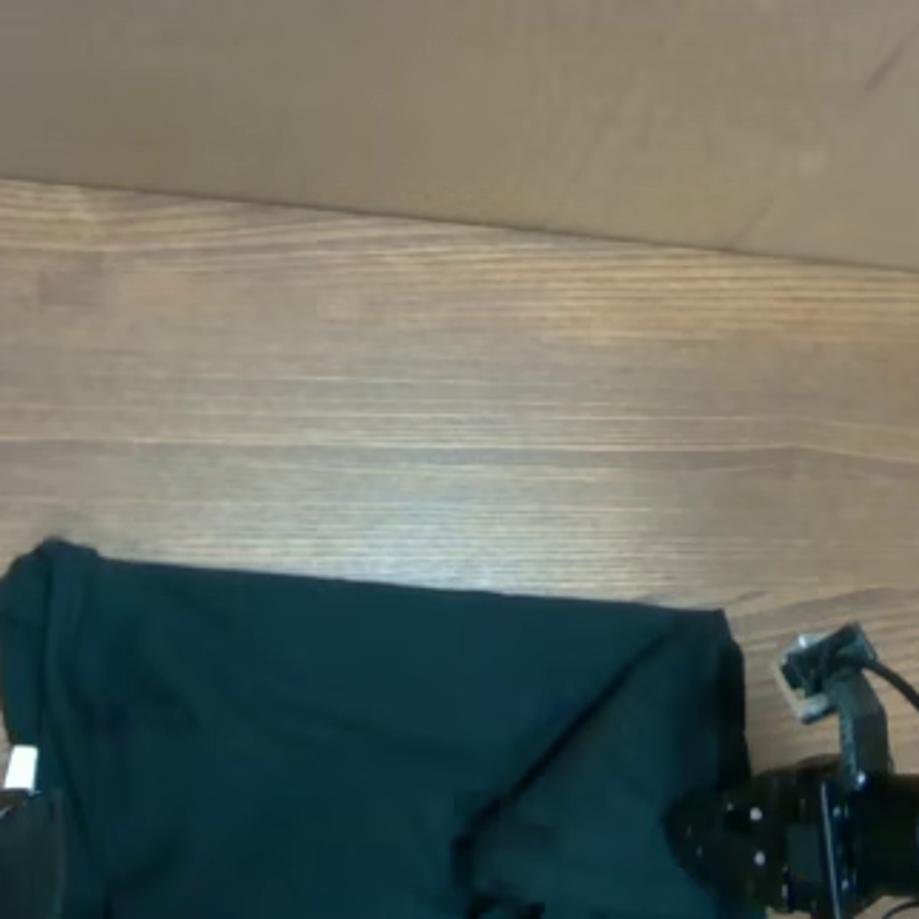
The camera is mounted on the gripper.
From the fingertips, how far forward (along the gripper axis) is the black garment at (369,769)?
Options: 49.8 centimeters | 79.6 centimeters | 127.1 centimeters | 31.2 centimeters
31.2 centimeters
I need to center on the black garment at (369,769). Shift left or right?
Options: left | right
left
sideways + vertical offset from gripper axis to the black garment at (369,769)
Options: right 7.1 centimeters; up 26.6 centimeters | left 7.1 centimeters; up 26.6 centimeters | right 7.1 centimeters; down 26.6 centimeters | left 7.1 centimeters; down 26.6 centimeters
left 7.1 centimeters; down 26.6 centimeters
